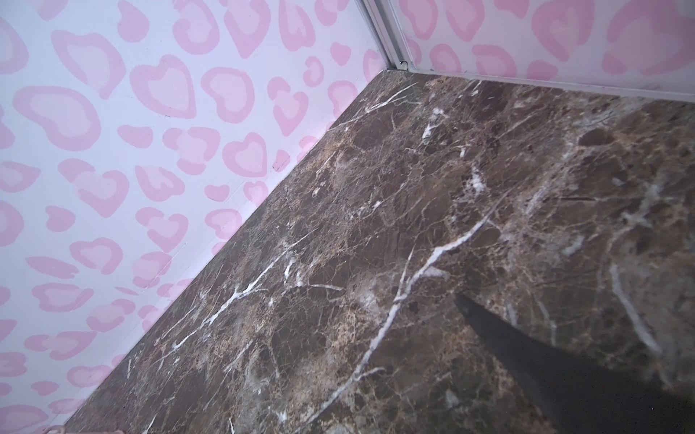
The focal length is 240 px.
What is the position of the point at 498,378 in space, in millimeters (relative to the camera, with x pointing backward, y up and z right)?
(-135, -84, 88)

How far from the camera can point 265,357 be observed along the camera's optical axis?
0.804ft

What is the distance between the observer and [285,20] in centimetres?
35.9

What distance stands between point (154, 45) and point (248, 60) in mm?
115

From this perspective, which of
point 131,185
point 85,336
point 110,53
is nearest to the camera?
point 110,53

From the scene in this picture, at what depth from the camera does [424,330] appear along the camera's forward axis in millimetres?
175

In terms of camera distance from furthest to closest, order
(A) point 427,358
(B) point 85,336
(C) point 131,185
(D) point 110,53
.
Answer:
(B) point 85,336
(C) point 131,185
(D) point 110,53
(A) point 427,358

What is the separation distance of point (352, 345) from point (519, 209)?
162 mm

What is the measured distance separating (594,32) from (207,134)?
0.462 meters

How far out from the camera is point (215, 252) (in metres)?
0.450

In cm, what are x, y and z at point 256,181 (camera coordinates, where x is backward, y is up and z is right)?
(-44.5, 5.9, -15.5)

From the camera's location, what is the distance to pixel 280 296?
0.279 meters

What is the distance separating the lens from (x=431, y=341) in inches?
6.65

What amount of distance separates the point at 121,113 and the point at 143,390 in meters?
0.356

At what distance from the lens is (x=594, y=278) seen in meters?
0.137

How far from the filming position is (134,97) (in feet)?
1.074

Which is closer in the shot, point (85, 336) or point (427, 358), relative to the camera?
point (427, 358)

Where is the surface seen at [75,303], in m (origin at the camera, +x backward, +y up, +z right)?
(-0.404, -0.137, -0.443)

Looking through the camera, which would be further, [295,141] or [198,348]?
[295,141]

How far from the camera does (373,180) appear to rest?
293 mm

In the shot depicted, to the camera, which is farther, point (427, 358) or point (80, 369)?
point (80, 369)

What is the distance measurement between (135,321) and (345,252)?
0.468m

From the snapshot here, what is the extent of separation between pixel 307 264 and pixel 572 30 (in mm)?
328
